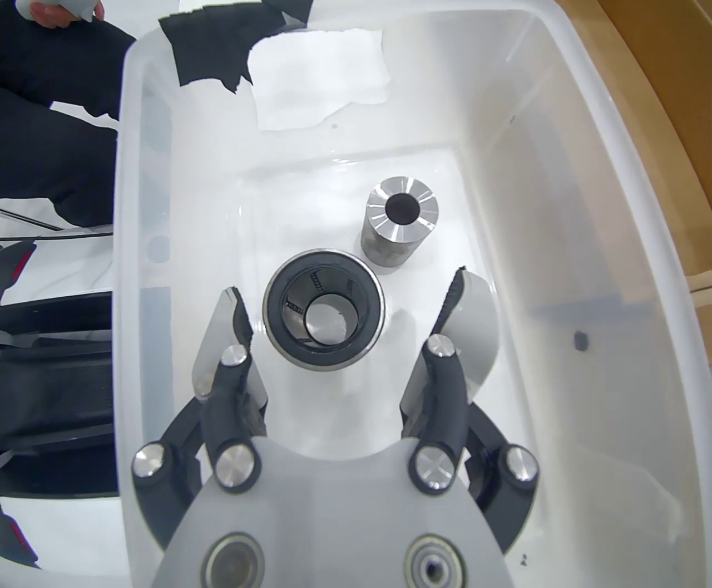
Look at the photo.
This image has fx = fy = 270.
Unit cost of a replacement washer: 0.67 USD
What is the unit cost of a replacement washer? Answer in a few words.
0.67 USD
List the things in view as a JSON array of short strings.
["two-fingered gripper", "whitish plastic bin", "silver metal cylinder with a hole", "round metal part with a dark ring and hollow centre", "black tape", "white patch on the bin", "person's dark-clothed legs", "part of a hand", "brown cardboard", "black object beside the bin"]
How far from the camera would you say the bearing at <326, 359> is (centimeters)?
Roughly 10.6 cm
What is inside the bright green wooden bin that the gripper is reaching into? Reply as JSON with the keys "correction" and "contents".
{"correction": "The bin is not green or wooden; it is a whitish translucent plastic bin.", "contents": ["a silver metal cylinder with a hole in its end", "a wider round metal part with a dark hollow inside"]}
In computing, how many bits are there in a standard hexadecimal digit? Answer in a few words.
Four bits
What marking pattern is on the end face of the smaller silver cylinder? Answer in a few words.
Lines radiating from the hole
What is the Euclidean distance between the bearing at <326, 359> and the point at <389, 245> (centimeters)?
Roughly 6.9 cm
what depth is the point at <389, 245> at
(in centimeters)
Roughly 14.2 cm
